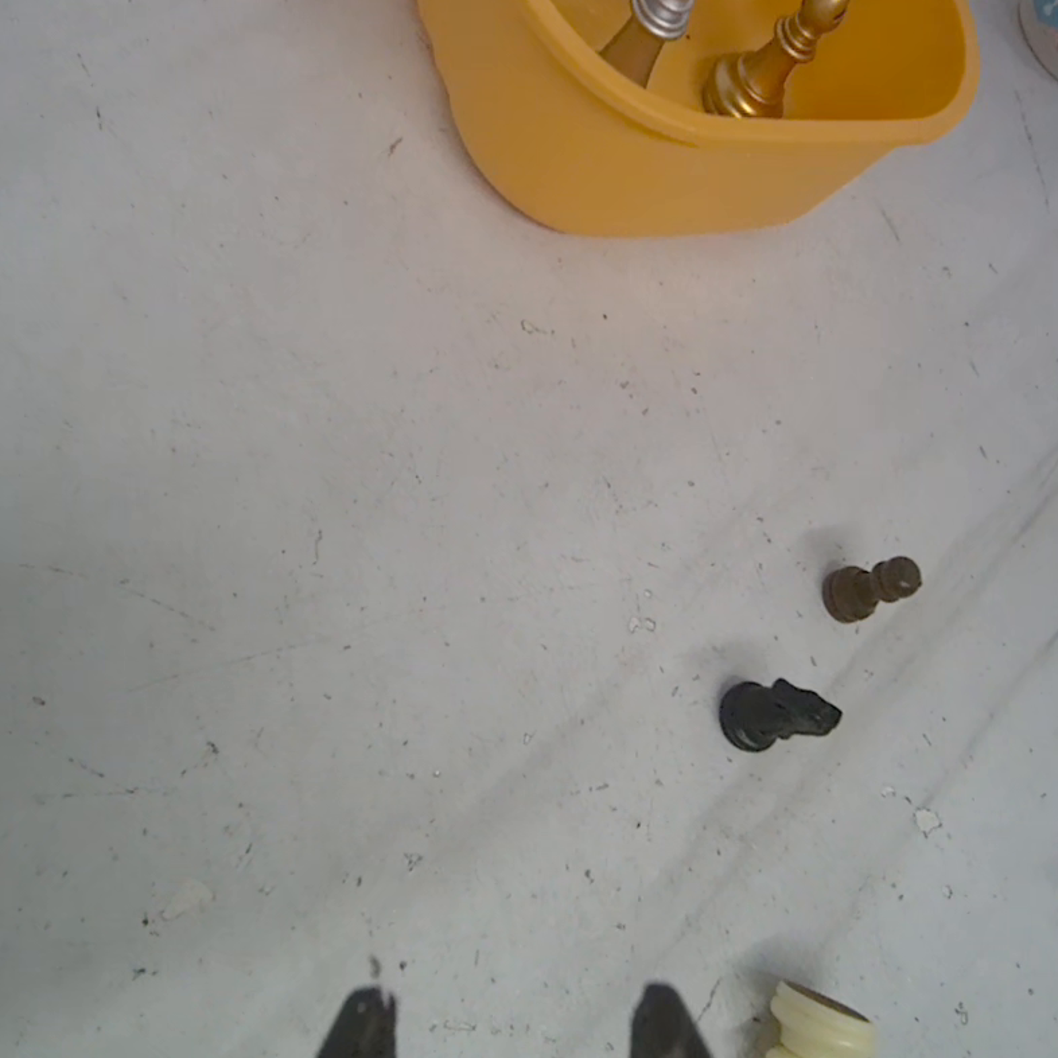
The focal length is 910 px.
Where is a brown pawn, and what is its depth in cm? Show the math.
Pixel: (868, 591)
Edges: (824, 603), (920, 571)
Span in the image = √((920 − 824)² + (603 − 571)²) = 101 px
Physical span ≈ 2.8 cm
Depth = focal length × physical span ÷ span in the image = 910 × 2.8 ÷ 101 = 25.2 cm
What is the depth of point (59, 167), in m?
0.215
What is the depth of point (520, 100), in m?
0.228
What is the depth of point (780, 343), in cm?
29.6
